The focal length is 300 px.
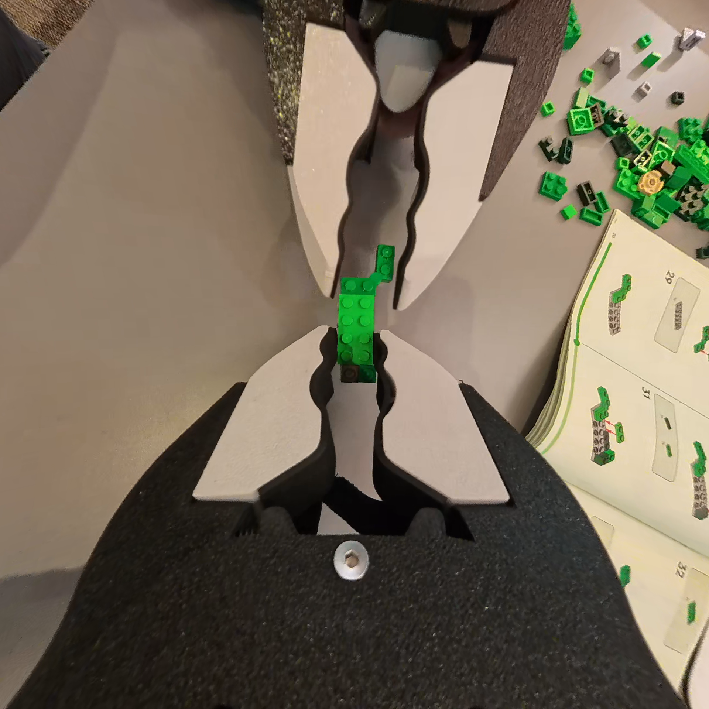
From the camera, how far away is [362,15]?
9.6cm

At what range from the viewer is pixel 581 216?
21.2cm

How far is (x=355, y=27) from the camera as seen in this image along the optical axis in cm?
10.7

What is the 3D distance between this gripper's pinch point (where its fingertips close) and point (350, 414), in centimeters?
6.2

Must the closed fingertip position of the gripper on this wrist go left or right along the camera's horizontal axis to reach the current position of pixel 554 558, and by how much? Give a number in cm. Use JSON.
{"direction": "right", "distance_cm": 3.6}

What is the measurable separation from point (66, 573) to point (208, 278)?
0.176m

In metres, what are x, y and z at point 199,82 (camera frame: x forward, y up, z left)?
(0.183, 0.168, 0.095)

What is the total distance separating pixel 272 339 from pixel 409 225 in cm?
10.1

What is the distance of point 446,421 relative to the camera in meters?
0.081

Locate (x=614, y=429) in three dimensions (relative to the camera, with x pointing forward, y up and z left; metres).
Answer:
(0.181, -0.045, -0.158)

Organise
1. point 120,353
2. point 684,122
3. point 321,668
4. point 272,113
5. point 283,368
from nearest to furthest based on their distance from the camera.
point 321,668
point 283,368
point 120,353
point 272,113
point 684,122

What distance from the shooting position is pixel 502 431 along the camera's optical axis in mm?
78

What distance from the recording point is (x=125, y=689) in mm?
37

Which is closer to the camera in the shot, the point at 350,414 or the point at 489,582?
the point at 489,582

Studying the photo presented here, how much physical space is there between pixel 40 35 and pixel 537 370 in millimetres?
1469

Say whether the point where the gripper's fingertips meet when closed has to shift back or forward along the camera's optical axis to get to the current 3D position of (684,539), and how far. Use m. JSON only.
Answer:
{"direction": "forward", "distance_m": 0.049}

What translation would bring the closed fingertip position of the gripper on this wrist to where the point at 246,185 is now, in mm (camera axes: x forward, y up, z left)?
(40, 95, 67)

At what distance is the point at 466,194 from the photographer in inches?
4.60

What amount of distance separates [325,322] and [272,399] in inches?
4.08

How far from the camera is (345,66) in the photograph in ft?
0.333

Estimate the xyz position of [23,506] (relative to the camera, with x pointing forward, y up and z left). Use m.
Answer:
(0.157, -0.080, 0.175)

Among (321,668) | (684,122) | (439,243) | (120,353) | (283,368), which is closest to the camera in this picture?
(321,668)

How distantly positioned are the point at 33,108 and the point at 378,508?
307 millimetres

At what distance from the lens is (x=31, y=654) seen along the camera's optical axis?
0.154m

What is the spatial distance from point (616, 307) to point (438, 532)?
0.787 ft

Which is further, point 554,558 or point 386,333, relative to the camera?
point 386,333

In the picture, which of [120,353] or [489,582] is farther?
[120,353]
